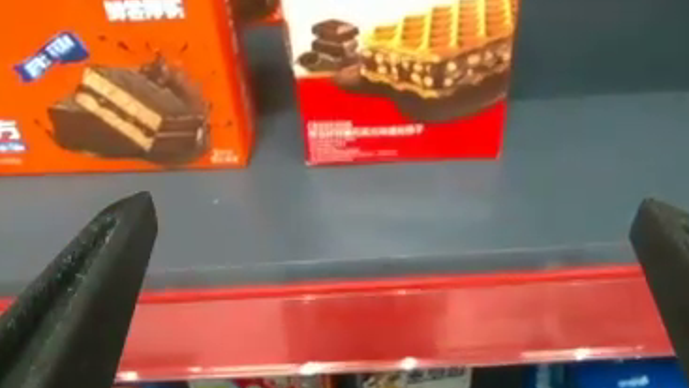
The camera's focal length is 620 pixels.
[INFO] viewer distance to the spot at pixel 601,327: 10.0in
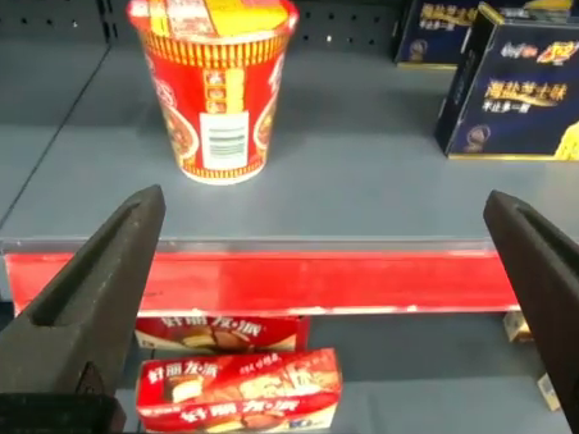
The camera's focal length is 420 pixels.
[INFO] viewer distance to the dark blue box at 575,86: 11.4in
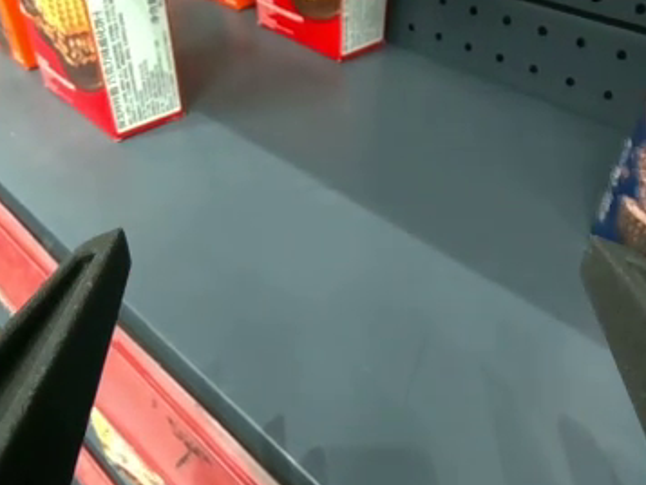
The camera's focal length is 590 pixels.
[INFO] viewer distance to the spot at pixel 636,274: 4.3in
